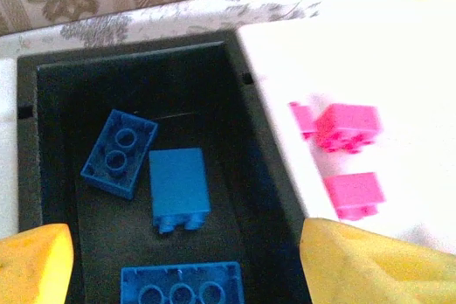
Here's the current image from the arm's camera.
| remaining stroke from the jaw tips to the white bin near (423, 70) | 21.0 cm |
| remaining stroke from the jaw tips to the black bin near (30, 140) | 6.5 cm |
| lateral move to align with the white bin near (423, 70) | 20.8 cm to the right |
